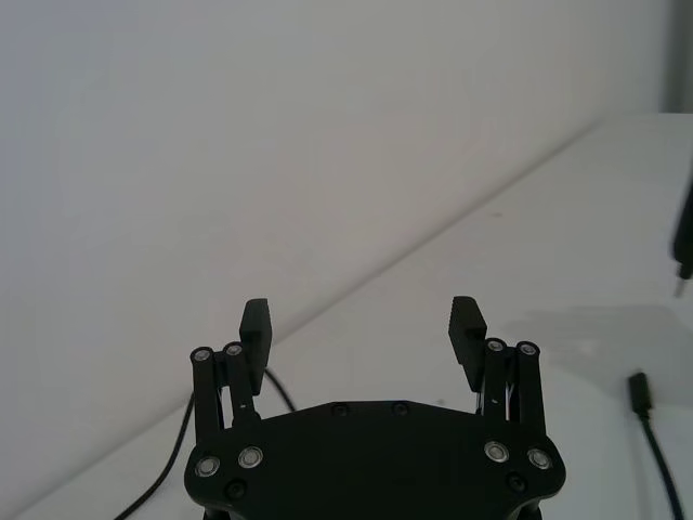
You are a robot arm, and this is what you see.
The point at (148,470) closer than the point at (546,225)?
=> yes
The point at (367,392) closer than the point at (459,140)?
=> yes
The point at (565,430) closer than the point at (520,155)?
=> yes
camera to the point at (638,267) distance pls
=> 39.9 cm
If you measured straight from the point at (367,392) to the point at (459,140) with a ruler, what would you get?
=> 38.8 cm
